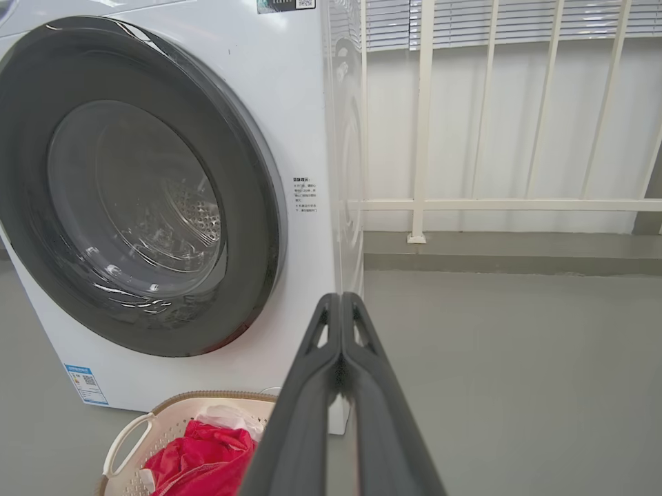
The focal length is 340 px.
the spot at pixel (x=221, y=320) camera range: 520 mm
lens-to-spot at pixel (x=329, y=121) distance: 444 mm
nearest to cam (the spot at pixel (x=530, y=235)|the spot at pixel (x=492, y=331)): the spot at pixel (x=492, y=331)
direct distance the spot at pixel (x=588, y=362)–the spot at pixel (x=221, y=320): 873 mm
straight-line distance the spot at pixel (x=299, y=69) to the spot at pixel (x=447, y=362): 740 mm
the spot at pixel (x=588, y=362) depth (from camera): 802 mm
camera-to-spot at pixel (x=447, y=362) distance: 840 mm
the spot at pixel (x=299, y=69) distance from viewpoint: 408 mm
